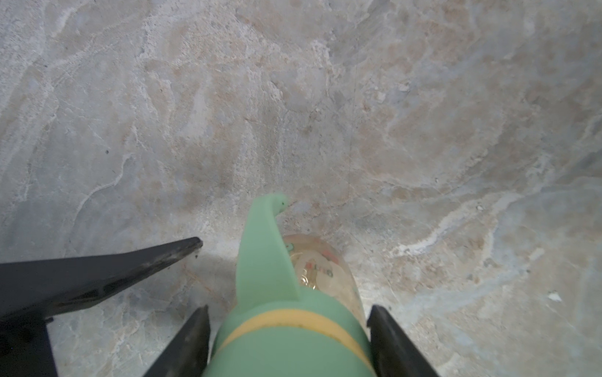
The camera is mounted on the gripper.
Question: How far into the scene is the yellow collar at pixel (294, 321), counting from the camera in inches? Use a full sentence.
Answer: The z-distance from the camera to the yellow collar at pixel (294, 321) is 2.9 inches.

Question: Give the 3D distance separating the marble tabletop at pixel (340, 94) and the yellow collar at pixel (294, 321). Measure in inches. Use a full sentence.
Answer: The yellow collar at pixel (294, 321) lies at a distance from the marble tabletop at pixel (340, 94) of about 5.4 inches.

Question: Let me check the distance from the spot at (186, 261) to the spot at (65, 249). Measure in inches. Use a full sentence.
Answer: The real-world distance between the spot at (186, 261) and the spot at (65, 249) is approximately 3.7 inches.

